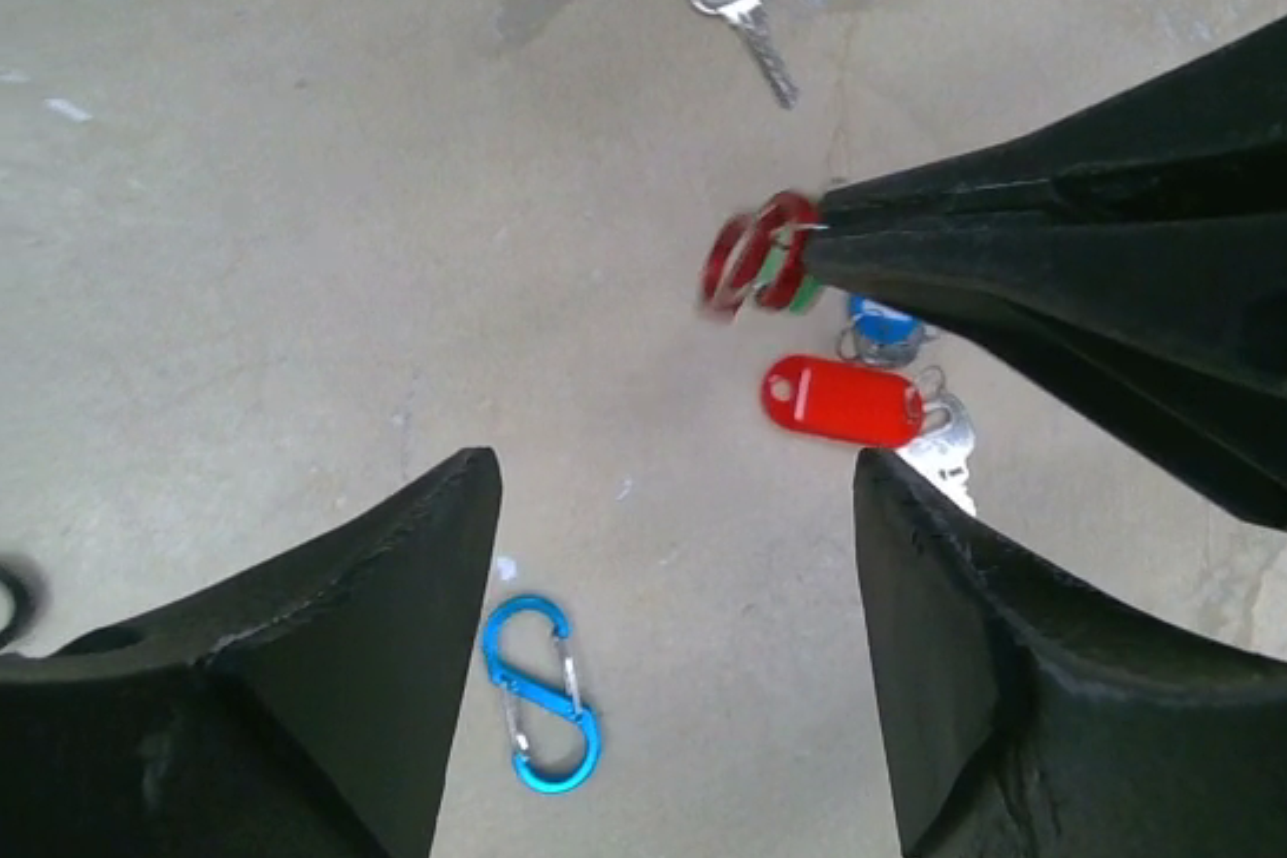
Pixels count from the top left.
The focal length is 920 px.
Turning the picture 90 degrees clockwise into portrait, which half would hold the red tag at 847,401, the top or bottom?
bottom
Does the red tag at 847,401 lie within pixel columns 0 to width / 2?
no
